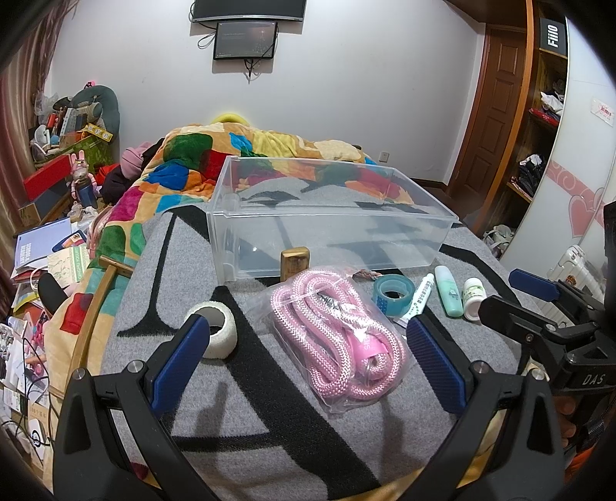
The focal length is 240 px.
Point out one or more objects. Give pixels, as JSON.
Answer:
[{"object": "bagged pink rope", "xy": [339, 339]}]

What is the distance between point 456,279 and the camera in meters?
0.25

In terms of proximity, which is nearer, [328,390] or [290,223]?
[328,390]

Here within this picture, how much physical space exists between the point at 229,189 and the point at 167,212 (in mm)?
115

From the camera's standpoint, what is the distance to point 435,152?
2.02 m

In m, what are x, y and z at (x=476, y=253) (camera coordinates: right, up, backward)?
(0.263, -0.006, -0.301)

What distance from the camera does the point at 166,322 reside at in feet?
0.53

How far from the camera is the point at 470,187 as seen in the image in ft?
6.14

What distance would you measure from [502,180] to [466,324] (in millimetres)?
1383

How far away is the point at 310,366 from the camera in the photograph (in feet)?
0.47

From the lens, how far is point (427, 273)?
10.11 inches

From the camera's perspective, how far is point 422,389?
140 millimetres

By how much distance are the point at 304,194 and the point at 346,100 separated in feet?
5.30

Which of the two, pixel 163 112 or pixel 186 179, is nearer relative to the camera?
pixel 186 179

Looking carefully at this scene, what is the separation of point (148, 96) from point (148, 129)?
250mm

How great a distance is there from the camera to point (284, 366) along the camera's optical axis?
15.3 centimetres

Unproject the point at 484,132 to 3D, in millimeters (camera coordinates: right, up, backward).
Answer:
(1649, 1085, -1543)

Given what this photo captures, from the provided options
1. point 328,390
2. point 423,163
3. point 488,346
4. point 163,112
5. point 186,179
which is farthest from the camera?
point 423,163
